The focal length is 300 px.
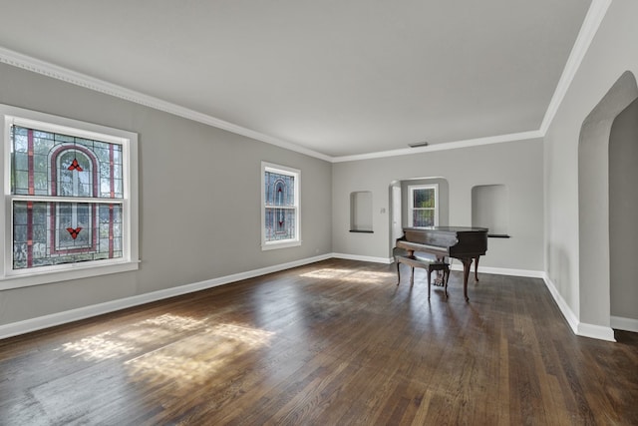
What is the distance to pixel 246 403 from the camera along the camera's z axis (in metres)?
1.89

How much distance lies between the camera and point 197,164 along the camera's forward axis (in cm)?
462

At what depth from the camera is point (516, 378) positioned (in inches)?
85.5

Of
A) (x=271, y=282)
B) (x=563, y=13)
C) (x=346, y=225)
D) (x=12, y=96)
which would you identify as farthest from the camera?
(x=346, y=225)

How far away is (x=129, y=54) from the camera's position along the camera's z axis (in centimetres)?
287

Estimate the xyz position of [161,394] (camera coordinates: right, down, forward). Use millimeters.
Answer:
(-1047, 1210, 1988)

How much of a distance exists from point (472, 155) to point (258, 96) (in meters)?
4.50

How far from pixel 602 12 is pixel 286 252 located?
18.3 feet

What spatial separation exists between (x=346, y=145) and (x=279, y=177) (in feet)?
5.30

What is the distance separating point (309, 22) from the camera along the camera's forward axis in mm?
2383

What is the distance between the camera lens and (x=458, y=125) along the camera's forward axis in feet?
16.7

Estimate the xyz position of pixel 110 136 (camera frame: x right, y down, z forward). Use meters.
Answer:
(-2.54, -0.93, 3.62)

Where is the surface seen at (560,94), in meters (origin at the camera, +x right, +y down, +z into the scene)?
(2.97, -1.46, 3.67)

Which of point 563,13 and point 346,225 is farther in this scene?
point 346,225

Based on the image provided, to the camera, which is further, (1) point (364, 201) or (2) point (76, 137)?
(1) point (364, 201)

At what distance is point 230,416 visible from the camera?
1771 millimetres

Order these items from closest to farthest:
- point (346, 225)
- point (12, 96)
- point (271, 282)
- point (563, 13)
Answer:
point (563, 13), point (12, 96), point (271, 282), point (346, 225)

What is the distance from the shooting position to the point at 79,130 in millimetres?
3371

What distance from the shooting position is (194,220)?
4.57 m

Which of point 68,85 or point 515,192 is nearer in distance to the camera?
point 68,85

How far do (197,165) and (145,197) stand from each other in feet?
3.12

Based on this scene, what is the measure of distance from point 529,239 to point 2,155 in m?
7.52

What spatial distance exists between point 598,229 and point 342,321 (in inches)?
105
